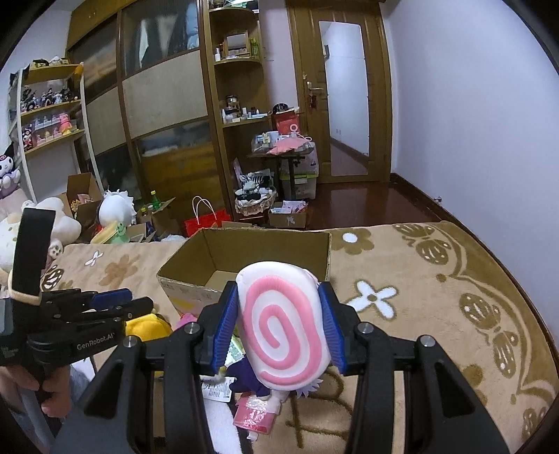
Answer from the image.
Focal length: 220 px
| the pink swirl at pixel (286, 327) observed depth (cm) | 10.5 |
| point (207, 380) observed depth (cm) | 24.1 |
| point (200, 151) observed depth (cm) | 137.7 |
